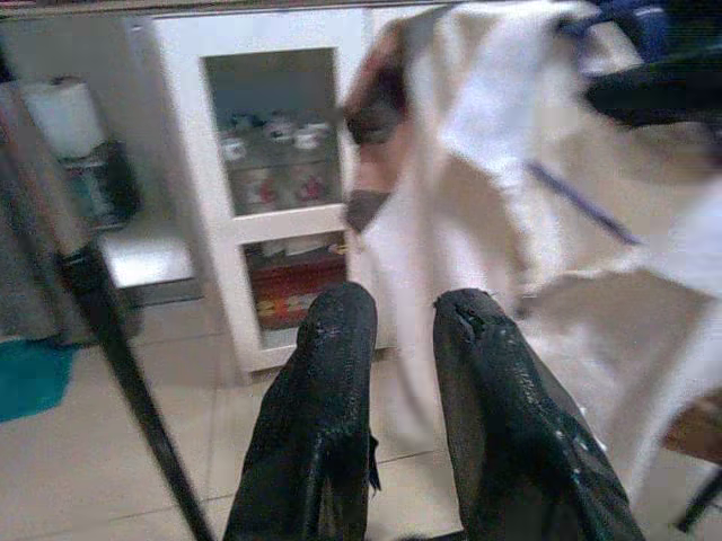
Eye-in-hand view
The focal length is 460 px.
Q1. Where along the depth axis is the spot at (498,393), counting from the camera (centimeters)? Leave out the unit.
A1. 6.5

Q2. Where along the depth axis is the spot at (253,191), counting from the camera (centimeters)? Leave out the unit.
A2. 98.6

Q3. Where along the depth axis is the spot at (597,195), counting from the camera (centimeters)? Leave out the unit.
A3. 28.8

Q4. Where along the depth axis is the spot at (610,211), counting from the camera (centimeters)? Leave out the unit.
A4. 28.2

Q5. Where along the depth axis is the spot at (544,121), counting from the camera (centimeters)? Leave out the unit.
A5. 29.4

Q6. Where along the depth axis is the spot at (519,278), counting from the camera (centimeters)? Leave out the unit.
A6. 32.5

